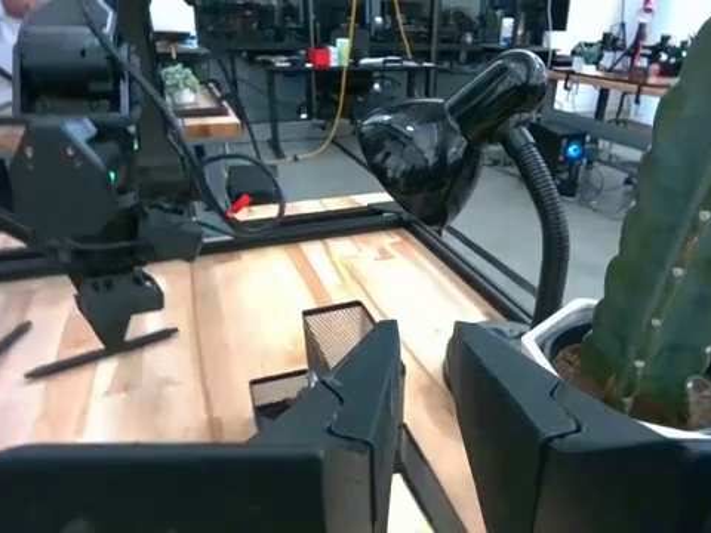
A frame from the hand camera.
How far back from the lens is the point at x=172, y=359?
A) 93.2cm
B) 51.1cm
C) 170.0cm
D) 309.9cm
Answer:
B
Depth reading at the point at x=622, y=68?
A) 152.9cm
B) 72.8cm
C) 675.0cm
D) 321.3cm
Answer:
D
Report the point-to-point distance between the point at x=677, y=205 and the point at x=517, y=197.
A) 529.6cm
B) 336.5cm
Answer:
B
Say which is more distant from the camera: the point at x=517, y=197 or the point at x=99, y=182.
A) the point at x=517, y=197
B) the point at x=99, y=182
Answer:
A
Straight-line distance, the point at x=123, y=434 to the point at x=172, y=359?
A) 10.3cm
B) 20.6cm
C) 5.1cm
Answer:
A
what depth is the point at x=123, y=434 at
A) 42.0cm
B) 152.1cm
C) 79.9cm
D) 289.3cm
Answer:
A
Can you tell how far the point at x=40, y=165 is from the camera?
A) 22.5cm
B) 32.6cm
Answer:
B
